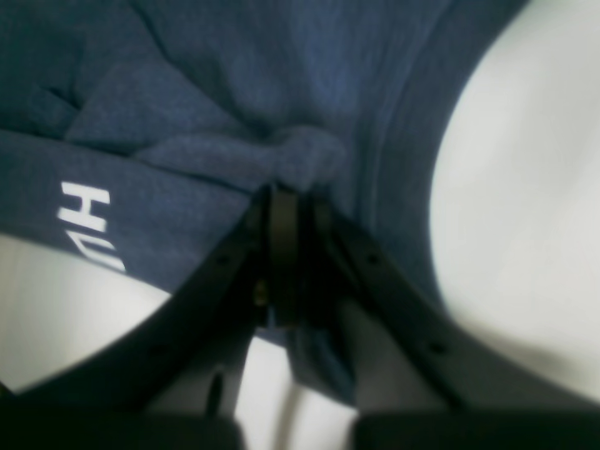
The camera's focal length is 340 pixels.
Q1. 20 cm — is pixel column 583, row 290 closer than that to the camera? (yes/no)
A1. yes

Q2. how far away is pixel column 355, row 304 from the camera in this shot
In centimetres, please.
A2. 7.9 cm

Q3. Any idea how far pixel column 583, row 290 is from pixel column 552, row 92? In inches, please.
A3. 2.8 in

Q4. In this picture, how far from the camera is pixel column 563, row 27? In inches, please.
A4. 4.8 in

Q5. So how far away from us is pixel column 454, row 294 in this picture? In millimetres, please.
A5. 138 mm

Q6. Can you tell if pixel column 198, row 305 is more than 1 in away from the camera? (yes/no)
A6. yes

